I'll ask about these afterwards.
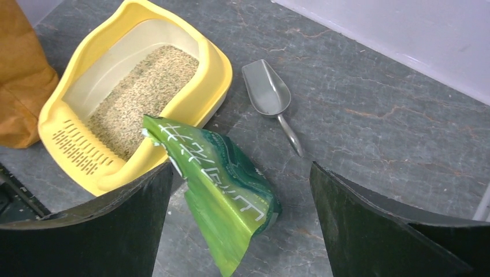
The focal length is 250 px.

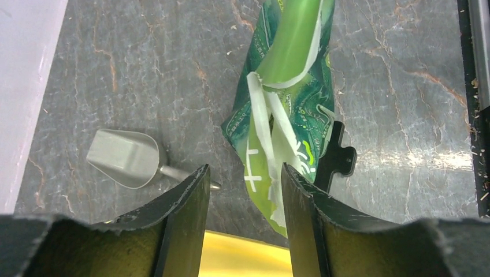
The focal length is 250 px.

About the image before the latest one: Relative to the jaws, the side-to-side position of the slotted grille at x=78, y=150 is 30.3 cm to the left.
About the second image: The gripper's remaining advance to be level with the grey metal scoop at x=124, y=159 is 14.8 cm.
